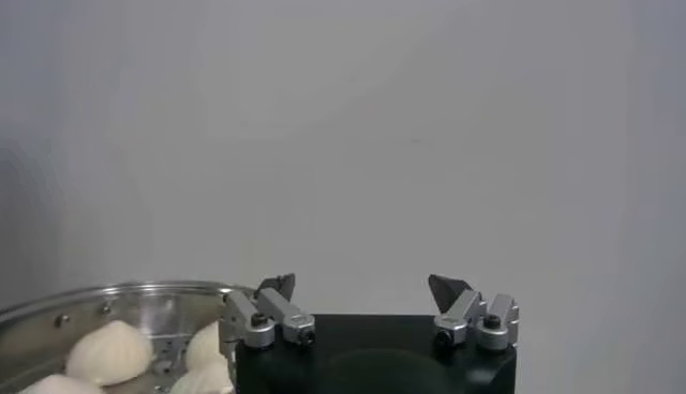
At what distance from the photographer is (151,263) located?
79.0cm

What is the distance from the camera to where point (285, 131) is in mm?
635

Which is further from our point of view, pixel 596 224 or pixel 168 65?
pixel 168 65

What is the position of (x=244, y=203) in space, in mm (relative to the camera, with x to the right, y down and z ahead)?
(-197, 10, 676)

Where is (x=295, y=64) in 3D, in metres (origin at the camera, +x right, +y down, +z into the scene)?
(-0.092, -0.238, 0.623)

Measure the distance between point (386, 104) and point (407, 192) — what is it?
14.2 cm

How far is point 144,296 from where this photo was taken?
0.452m

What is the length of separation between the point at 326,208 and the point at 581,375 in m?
0.421

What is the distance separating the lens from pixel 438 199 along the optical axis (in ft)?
1.698

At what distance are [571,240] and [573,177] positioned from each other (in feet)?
0.266

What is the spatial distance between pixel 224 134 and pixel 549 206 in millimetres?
579

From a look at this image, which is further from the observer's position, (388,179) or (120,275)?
(120,275)

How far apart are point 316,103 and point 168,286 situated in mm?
364

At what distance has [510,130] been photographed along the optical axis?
1.560ft

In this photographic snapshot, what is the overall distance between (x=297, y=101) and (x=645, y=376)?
0.622 meters

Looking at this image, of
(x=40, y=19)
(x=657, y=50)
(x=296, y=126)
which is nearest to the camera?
(x=657, y=50)

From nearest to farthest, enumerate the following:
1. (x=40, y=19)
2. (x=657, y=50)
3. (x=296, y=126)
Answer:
1. (x=657, y=50)
2. (x=296, y=126)
3. (x=40, y=19)

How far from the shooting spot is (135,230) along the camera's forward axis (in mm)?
818

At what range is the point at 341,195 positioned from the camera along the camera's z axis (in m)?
0.583

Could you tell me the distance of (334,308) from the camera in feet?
1.910

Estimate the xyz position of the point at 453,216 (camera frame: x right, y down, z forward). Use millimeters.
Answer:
(155, 26, 509)

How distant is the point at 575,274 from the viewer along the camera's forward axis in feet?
1.463

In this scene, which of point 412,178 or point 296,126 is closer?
point 412,178
